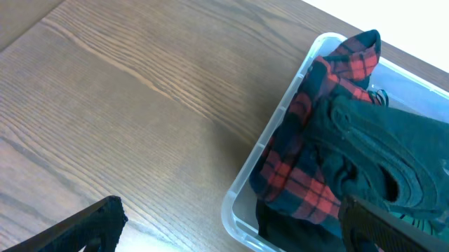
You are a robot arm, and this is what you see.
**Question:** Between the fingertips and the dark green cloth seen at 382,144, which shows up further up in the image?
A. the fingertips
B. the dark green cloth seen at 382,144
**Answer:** B

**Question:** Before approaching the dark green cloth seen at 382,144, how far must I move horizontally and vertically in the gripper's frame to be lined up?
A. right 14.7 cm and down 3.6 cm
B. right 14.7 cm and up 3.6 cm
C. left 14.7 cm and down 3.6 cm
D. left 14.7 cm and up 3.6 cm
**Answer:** A

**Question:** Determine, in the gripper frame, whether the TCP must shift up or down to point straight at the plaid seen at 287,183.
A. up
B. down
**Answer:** B

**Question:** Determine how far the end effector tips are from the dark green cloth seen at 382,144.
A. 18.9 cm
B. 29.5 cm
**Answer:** A

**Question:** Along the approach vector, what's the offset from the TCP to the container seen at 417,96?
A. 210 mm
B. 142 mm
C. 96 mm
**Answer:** A

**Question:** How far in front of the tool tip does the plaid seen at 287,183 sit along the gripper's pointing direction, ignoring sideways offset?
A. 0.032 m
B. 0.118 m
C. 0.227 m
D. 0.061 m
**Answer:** B

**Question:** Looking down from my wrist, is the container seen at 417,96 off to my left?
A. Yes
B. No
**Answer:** B

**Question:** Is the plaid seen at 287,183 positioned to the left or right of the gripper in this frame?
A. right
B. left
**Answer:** A

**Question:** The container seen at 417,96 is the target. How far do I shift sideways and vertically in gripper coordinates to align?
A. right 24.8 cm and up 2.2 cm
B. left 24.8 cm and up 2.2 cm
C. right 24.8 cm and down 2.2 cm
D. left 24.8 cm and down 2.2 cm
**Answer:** C

